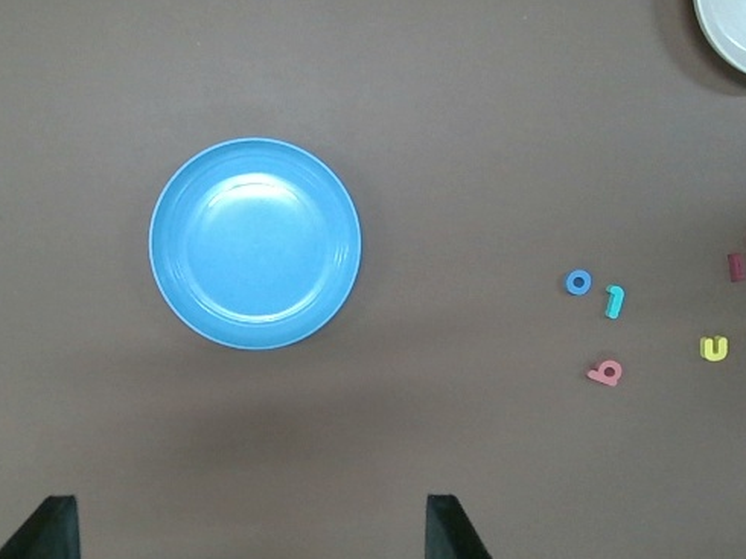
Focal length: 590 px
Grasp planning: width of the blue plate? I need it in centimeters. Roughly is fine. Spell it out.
twenty centimetres

